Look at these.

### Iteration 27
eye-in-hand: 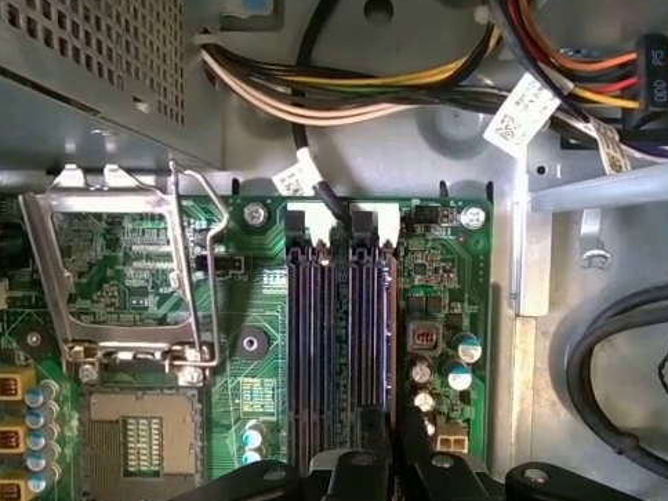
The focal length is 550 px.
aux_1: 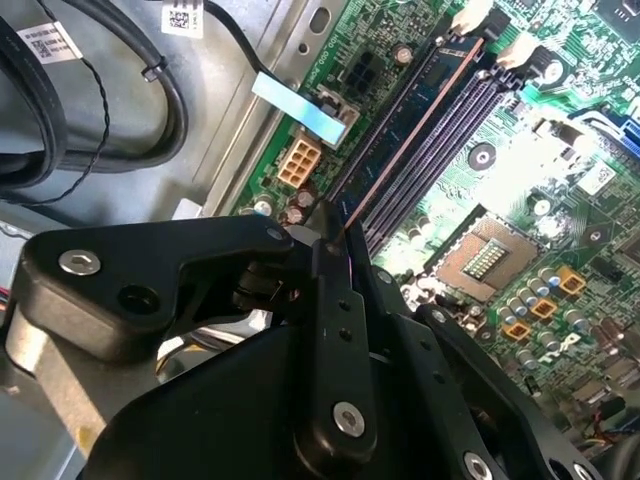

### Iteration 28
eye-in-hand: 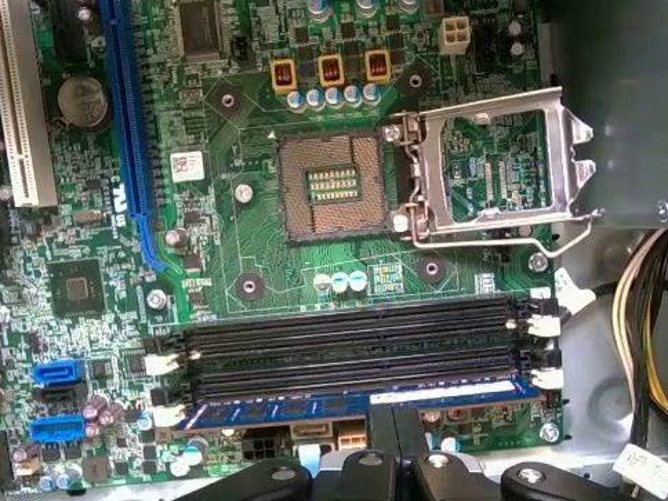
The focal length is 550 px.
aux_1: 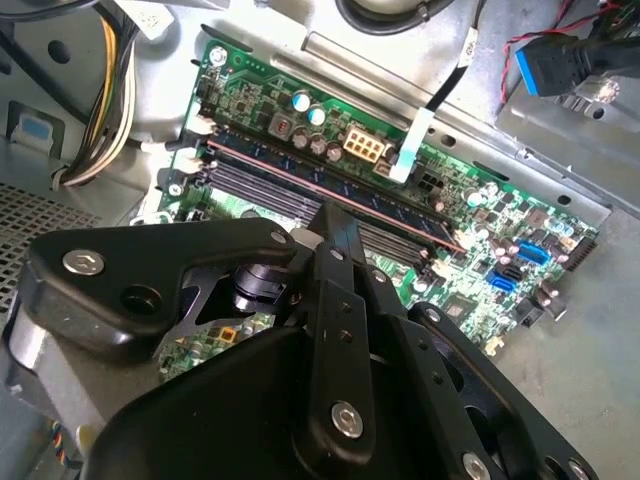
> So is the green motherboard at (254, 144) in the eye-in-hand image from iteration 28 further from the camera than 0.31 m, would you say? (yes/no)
no
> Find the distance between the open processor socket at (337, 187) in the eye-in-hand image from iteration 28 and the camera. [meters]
0.221
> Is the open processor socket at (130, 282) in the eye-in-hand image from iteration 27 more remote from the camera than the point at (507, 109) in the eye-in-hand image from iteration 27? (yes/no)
yes
